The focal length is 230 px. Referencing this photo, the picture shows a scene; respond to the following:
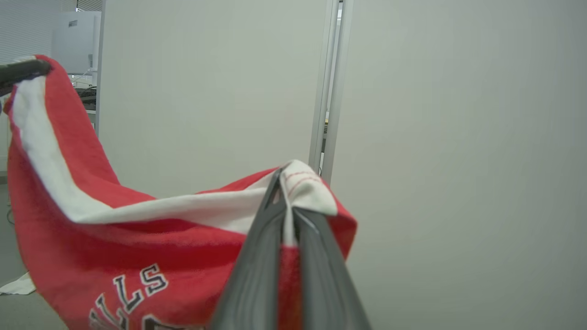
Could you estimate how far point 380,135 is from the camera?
0.653 metres

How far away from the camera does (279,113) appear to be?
2.426 ft

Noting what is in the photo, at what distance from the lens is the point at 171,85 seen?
0.851 m

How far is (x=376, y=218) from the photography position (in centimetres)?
66.8

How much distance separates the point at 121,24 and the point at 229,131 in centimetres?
67.3

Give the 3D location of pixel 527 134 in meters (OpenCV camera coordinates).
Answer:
(0.592, -0.071, 0.537)

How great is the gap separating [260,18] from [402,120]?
55.7 cm

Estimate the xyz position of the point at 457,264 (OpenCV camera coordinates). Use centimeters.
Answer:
(45.7, 28.3, 60.3)

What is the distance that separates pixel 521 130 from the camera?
21.30 inches

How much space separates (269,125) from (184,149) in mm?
361

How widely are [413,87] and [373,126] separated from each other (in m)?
0.149

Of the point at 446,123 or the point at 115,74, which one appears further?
the point at 115,74

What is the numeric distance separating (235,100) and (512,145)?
81.2 centimetres

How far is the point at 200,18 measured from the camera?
79.1cm

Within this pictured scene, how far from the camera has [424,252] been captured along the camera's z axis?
63.0 cm

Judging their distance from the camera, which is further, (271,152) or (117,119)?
(117,119)

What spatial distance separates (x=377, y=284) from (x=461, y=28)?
75.9 centimetres

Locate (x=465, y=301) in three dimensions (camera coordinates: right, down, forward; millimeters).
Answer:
(485, 389, 600)

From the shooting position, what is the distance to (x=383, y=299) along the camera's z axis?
0.675 meters

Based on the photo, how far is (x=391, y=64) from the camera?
2.073 ft

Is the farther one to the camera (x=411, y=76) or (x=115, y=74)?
(x=115, y=74)
